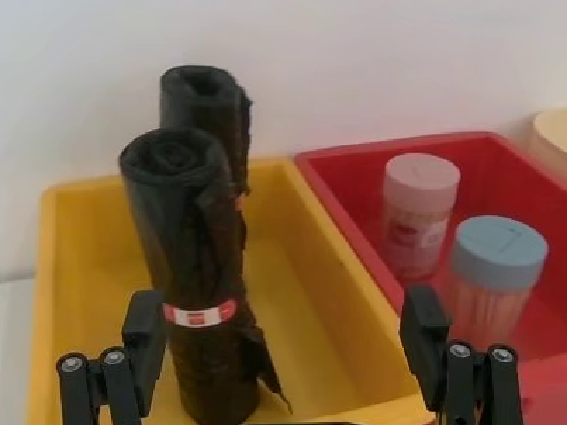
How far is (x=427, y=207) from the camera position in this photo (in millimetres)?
379

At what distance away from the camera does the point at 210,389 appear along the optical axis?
0.923ft

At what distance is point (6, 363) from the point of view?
346 mm

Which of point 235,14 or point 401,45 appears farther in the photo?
point 401,45

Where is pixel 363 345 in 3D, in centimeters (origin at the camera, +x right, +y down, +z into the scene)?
(4.6, 7.6, 31.1)

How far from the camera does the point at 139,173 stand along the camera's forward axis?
0.709 ft

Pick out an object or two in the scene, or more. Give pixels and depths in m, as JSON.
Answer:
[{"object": "slimmer roll", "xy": [206, 104], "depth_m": 0.282}, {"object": "bag", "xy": [192, 273], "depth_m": 0.233}]

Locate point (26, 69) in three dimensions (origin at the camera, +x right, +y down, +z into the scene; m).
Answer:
(-0.156, -0.086, 0.337)

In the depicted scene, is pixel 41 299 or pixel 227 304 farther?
pixel 41 299

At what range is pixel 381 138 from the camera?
456 mm

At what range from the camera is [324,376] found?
34.0cm

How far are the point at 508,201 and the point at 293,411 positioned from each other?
0.859 ft

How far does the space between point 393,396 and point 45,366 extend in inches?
6.82

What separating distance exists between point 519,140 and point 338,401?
31.8 cm

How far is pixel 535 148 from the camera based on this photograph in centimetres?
48.2

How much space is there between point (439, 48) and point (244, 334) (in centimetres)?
28.4

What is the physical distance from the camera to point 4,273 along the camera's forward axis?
413 millimetres
